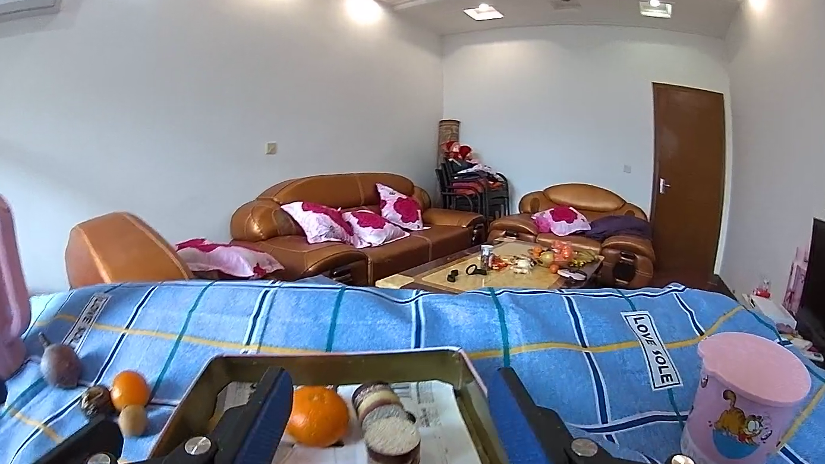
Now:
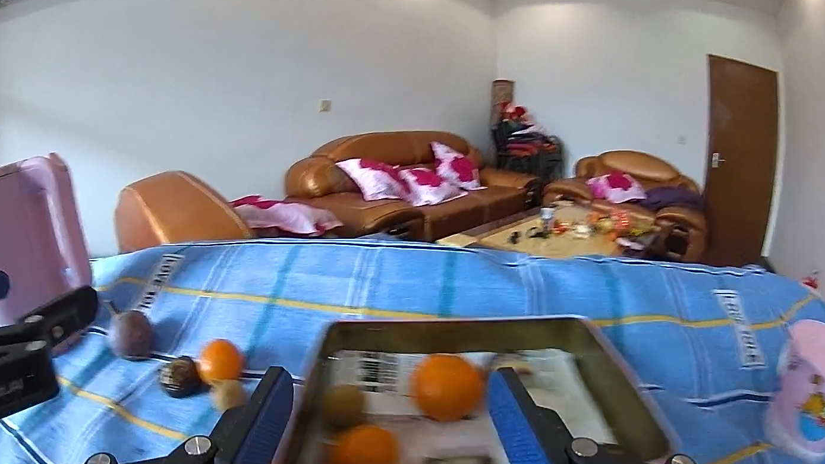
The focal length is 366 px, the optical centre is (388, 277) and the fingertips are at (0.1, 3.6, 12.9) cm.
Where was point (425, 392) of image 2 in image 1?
[294, 420]
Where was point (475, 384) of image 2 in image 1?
[345, 413]
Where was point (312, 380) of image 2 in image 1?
[193, 408]
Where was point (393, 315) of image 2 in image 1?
[279, 351]
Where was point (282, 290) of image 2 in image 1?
[189, 328]
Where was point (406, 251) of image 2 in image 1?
[301, 291]
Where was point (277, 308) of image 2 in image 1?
[184, 344]
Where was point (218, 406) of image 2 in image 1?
[123, 430]
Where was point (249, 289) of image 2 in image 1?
[162, 326]
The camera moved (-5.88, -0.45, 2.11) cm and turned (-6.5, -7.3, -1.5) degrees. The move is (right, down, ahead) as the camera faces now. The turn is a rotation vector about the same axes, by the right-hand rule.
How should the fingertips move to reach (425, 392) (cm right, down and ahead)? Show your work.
In image 1: (294, 420)
Lens distortion: too large to triangulate
Depth ≈ 21.9 cm
Right of the camera ≈ 2.3 cm
Down from the camera ≈ 7.1 cm
From the fingertips = (right, down, depth) − fingertips = (2.3, 7.1, 21.9) − (0.1, 3.6, 12.9) = (2.2, 3.5, 9.0) cm
Between the fingers? no
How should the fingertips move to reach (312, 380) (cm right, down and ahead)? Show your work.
In image 1: (193, 408)
Lens distortion: too large to triangulate
Depth ≈ 21.6 cm
Right of the camera ≈ -4.7 cm
Down from the camera ≈ 6.4 cm
From the fingertips = (right, down, depth) − fingertips = (-4.7, 6.4, 21.6) − (0.1, 3.6, 12.9) = (-4.8, 2.8, 8.7) cm
Between the fingers? no
